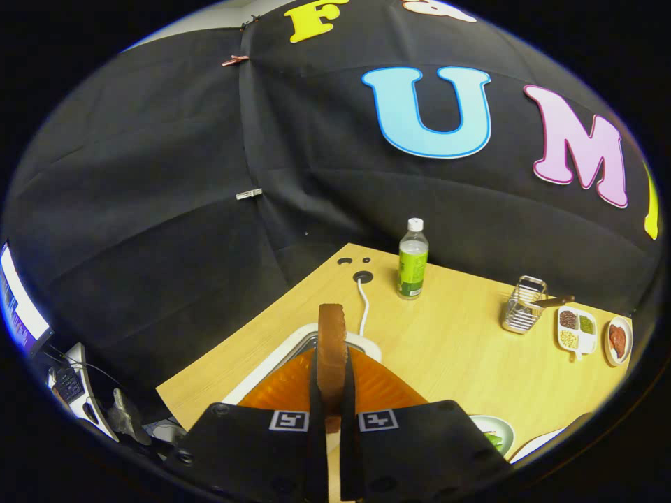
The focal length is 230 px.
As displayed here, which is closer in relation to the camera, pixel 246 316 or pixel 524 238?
pixel 524 238

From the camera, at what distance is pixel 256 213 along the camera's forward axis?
810 millimetres

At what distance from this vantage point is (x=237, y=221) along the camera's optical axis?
0.749 meters

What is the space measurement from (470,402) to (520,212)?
50.6 centimetres

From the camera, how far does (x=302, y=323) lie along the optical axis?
0.488 metres

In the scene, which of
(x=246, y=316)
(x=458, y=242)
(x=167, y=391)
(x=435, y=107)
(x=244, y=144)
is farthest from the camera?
(x=246, y=316)

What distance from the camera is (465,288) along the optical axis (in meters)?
0.531

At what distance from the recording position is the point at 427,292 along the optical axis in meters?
0.540

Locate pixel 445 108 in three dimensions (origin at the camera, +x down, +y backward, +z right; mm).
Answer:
(-403, -402, 265)

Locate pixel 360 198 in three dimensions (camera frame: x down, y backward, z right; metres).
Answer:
(-0.194, -0.703, 0.078)

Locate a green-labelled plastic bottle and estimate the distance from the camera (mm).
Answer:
[412, 259], 462 mm

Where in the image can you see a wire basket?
(524, 306)

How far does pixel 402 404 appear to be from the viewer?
0.242 ft

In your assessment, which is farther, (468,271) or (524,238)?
(468,271)

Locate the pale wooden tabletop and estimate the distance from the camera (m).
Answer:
(455, 348), 0.369 m

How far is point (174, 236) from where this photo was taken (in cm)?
57.6

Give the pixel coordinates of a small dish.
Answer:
(618,341)

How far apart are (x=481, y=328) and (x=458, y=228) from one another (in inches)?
12.35

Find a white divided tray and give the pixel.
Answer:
(577, 330)

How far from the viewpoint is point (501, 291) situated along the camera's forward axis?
1.626 feet

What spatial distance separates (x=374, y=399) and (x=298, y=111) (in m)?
0.829

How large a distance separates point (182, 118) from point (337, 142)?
518 mm
